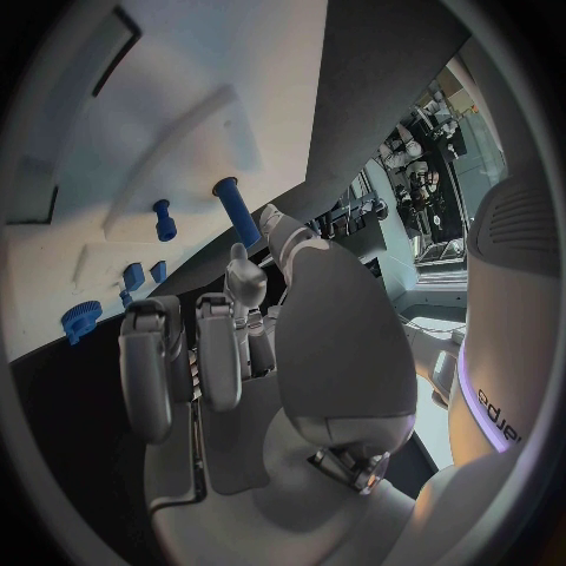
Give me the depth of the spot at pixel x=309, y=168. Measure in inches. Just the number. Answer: 7.6
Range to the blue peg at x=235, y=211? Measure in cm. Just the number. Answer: 11.0
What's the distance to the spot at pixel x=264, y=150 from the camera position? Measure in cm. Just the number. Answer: 10.7
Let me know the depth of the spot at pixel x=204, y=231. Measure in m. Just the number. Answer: 0.173
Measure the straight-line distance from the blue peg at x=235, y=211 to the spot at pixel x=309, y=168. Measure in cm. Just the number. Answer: 14.0
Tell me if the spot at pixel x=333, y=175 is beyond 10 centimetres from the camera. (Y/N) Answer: Y
